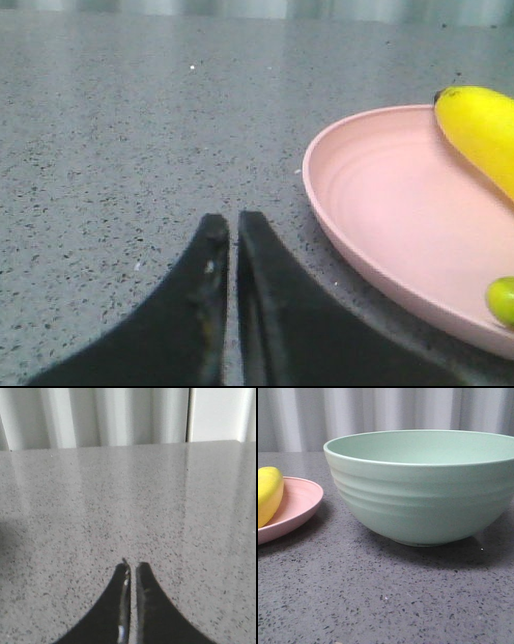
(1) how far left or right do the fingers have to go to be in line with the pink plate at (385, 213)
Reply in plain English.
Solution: Roughly 8.3 centimeters to the right for the pink plate at (385, 213).
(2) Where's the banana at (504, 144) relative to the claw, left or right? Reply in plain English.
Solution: Should be right.
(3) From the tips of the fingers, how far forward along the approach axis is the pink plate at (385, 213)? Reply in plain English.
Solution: About 13.6 centimeters along the axis.
